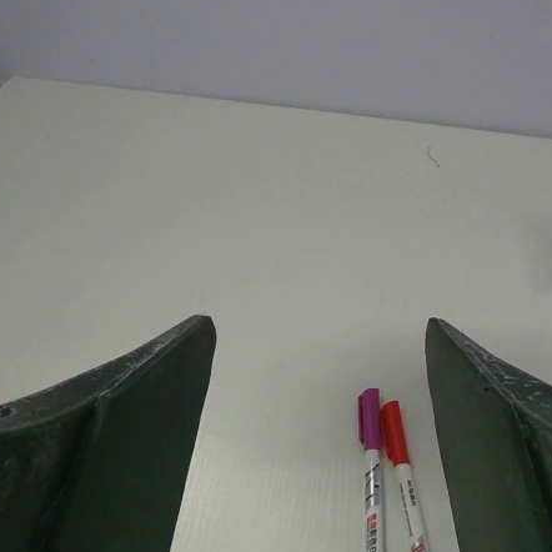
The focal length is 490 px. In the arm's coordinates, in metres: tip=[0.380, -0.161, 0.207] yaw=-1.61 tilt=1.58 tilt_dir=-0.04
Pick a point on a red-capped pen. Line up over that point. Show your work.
Red-capped pen: at (391, 411)
Where the gripper would land: (311, 509)
Offset right in the image ≈ 0.050 m
Offset up in the image ≈ 0.060 m
Image right, in the arm's axes = (cos(yaw), sin(yaw)) = (cos(-1.61), sin(-1.61)) = (-0.039, -0.999)
Image up, in the arm's axes = (-sin(yaw), cos(yaw)) = (0.999, -0.039)
Move = offset right × image right + offset up × image up = 0.050 × (-0.039, -0.999) + 0.060 × (0.999, -0.039) = (0.058, -0.052) m
Target = tip + move = (0.380, -0.161) + (0.058, -0.052) = (0.438, -0.213) m
Length of the move = √(0.058² + (-0.052)²) = 0.078 m
Lined up before moving (within 0.02 m)? 0.078 ≥ 0.02, so no
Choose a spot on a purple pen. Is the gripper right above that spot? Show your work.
Purple pen: at (369, 402)
Where the gripper would land: (311, 509)
Offset right in the image ≈ 0.034 m
Offset up in the image ≈ 0.065 m
Image right, in the arm's axes = (cos(yaw), sin(yaw)) = (cos(-1.61), sin(-1.61)) = (-0.039, -0.999)
Image up, in the arm's axes = (-sin(yaw), cos(yaw)) = (0.999, -0.039)
Move = offset right × image right + offset up × image up = 0.034 × (-0.039, -0.999) + 0.065 × (0.999, -0.039) = (0.064, -0.037) m
Target = tip + move = (0.380, -0.161) + (0.064, -0.037) = (0.444, -0.198) m
Length of the move = √(0.064² + (-0.037)²) = 0.074 m
Lined up (within 0.02 m)? 0.074 ≥ 0.02, so no
